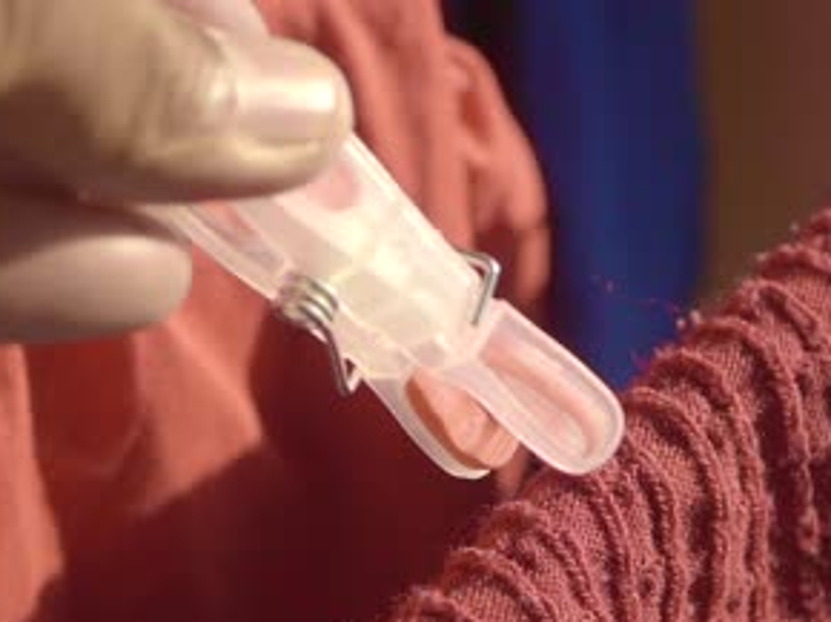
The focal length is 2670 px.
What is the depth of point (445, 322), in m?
0.267
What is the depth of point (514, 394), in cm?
27.5
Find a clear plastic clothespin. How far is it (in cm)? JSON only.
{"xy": [405, 311], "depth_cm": 26.2}
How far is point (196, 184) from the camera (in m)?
0.227
